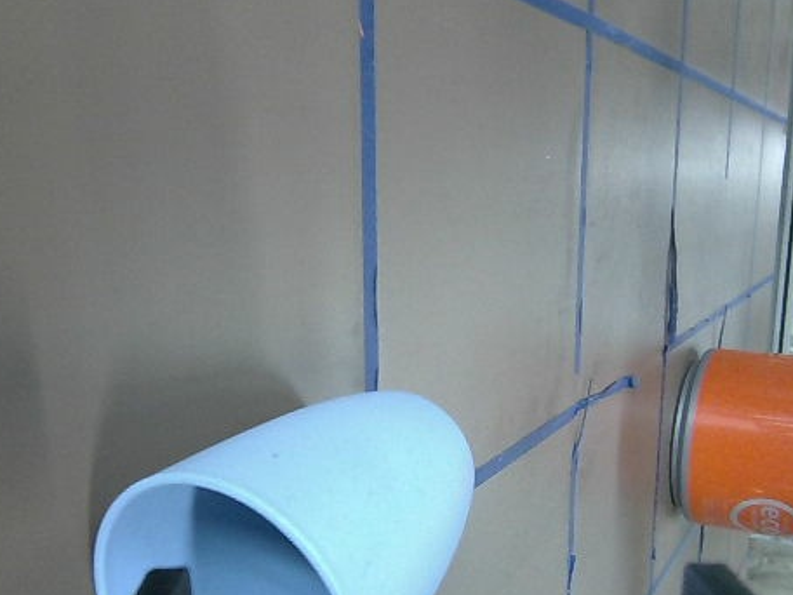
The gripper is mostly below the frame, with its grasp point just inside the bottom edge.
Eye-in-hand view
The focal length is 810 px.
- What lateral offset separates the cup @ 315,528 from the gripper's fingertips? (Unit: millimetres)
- I need to move sideways to line up with the cup @ 315,528, and the move is 26 mm left.
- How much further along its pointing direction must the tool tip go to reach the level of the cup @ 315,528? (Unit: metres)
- Counting only the direction the gripper points, the cup @ 315,528 is ahead of the jaw tips by 0.020 m.
